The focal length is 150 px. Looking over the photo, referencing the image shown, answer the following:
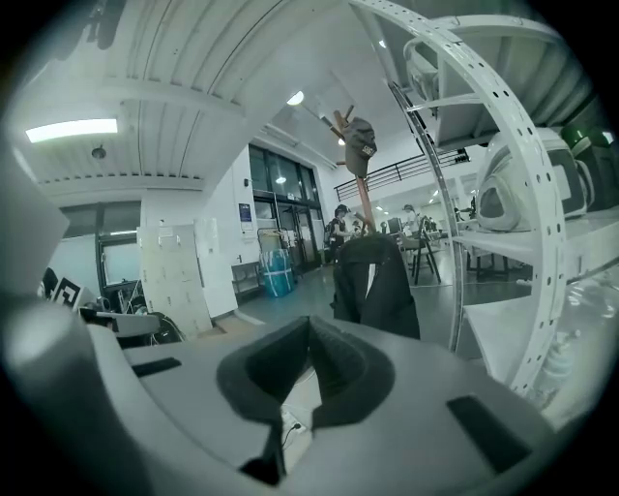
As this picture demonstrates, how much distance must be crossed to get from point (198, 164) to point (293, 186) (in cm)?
341.0

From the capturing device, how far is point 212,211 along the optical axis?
2632 mm

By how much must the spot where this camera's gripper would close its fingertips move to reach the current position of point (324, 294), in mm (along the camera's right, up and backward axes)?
(271, -761, -2190)

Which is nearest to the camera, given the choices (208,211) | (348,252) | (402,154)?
(348,252)

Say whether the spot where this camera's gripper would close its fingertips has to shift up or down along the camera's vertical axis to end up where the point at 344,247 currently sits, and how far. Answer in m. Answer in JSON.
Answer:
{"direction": "up", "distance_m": 0.043}

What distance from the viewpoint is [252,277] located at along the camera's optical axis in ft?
9.805

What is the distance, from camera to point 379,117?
140.22 inches

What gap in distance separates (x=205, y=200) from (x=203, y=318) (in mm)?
2232

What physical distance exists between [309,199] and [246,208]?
2863 mm

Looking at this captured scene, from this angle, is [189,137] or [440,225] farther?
[440,225]

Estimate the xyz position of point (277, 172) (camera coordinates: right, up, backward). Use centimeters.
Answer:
(-104.7, 242.3, -455.1)

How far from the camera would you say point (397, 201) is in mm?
4774

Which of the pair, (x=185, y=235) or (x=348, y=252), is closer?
(x=348, y=252)

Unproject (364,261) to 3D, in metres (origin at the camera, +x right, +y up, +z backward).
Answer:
(0.206, -0.059, -0.516)

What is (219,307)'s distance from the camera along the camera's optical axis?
6.997 ft

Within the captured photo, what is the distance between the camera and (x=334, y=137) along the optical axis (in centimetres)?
442.0

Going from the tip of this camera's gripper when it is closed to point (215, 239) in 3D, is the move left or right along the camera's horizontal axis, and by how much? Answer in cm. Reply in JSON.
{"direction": "left", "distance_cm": 165.5}

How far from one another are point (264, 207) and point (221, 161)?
2116 millimetres

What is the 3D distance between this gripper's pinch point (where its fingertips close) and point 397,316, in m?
0.373

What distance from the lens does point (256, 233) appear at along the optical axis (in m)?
3.400

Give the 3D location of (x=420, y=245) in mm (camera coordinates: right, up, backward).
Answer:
(1498, -7, -1672)

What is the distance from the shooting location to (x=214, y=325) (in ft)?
6.582

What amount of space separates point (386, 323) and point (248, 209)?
11.709 feet

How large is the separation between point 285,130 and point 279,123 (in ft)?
1.081

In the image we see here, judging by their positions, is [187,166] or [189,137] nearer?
[189,137]

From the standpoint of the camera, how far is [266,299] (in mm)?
2569

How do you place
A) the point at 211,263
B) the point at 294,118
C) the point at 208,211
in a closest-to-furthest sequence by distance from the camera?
the point at 211,263
the point at 208,211
the point at 294,118
